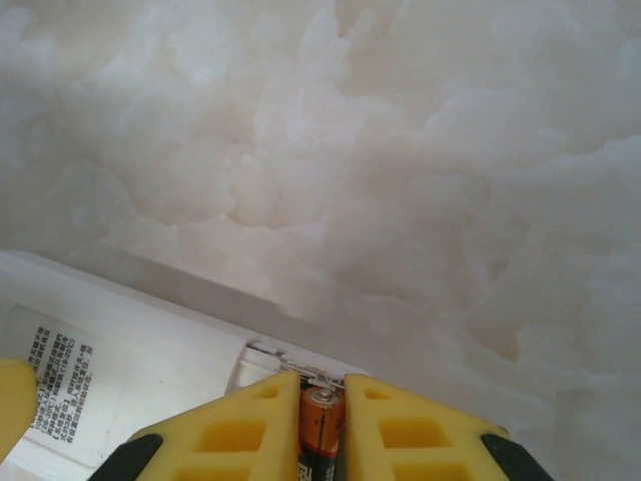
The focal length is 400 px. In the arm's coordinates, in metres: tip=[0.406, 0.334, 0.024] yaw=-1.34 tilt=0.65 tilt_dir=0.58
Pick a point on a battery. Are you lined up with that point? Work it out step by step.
Battery: at (322, 421)
Spot straight below the gripper: (323, 393)
Offset right in the image ≈ 0.002 m
Offset up in the image ≈ -0.004 m
Image right, in the arm's axes = (cos(yaw), sin(yaw)) = (cos(-1.34), sin(-1.34)) = (0.229, -0.973)
Image up, in the arm's axes = (-sin(yaw), cos(yaw)) = (0.973, 0.229)
Move = offset right · image right + offset up · image up = 0.002 · (0.229, -0.973) + (-0.004) · (0.973, 0.229) = (-0.003, -0.003) m
Target = tip + move = (0.406, 0.334) + (-0.003, -0.003) = (0.403, 0.331) m
Length of the move = √((-0.003)² + (-0.003)²) = 0.004 m
Lined up (within 0.02 m)? 0.004 < 0.02, so yes
